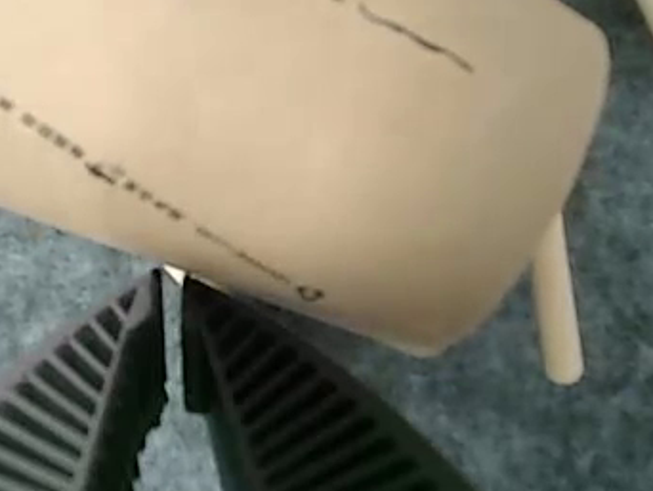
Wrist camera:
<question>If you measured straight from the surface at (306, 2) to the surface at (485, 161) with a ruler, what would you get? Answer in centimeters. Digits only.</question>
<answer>2.8</answer>
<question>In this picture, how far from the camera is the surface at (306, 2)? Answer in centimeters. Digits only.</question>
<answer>9.3</answer>
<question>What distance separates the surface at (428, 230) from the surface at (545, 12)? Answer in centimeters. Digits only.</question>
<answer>3.1</answer>
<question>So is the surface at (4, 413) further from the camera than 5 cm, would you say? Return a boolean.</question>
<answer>True</answer>
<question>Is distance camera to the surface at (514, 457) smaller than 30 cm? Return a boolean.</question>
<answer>True</answer>
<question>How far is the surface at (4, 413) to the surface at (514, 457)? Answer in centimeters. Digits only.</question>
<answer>8.6</answer>
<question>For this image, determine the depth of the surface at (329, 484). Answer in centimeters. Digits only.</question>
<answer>9.1</answer>
